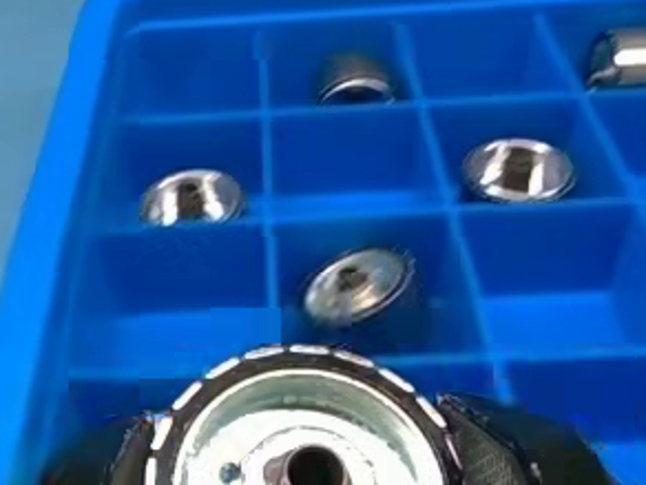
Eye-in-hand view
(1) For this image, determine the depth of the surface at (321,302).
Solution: ~25 cm
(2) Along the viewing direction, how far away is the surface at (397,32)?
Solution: ~33 cm
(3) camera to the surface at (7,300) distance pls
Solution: ~20 cm
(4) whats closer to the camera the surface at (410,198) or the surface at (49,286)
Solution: The surface at (49,286)
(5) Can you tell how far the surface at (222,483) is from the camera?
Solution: ~9 cm
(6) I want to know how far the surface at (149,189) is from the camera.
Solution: ~28 cm
